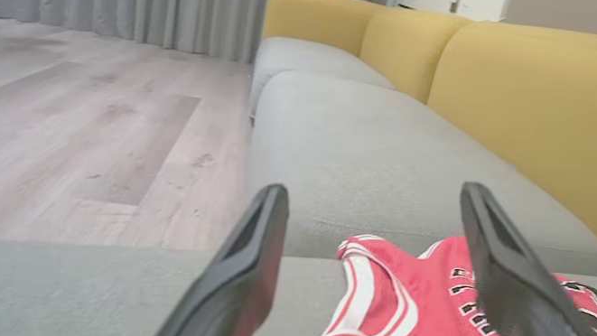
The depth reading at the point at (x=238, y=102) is 2.4 m.
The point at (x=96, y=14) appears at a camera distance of 3.4 m.
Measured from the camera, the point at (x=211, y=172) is 1.5 m away.
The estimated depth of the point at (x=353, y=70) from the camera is 1.9 m.
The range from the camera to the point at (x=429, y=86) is 1.6 m.
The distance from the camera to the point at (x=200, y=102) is 2.2 m.
